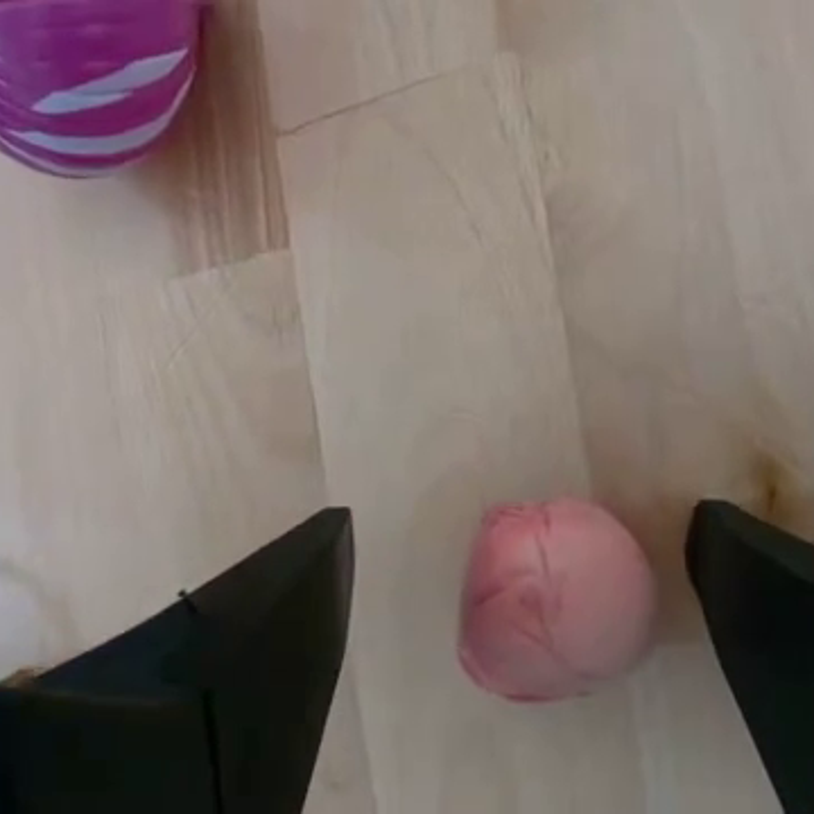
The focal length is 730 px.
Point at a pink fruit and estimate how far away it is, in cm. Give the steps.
Location: (552, 598)
Endpoints: (550, 699), (567, 498)
Size in pixels = sqrt((567 - 550)^2 + (699 - 498)^2) = 202 px
Real size ≈ 2.8 cm
Distance from the camera = focal length * real size / size in pixels = 730 * 2.8 / 202 = 10.1 cm
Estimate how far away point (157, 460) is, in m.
0.146
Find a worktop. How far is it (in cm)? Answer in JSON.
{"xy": [812, 249], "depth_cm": 10.5}
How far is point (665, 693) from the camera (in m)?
0.115
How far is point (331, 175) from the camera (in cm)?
13.0
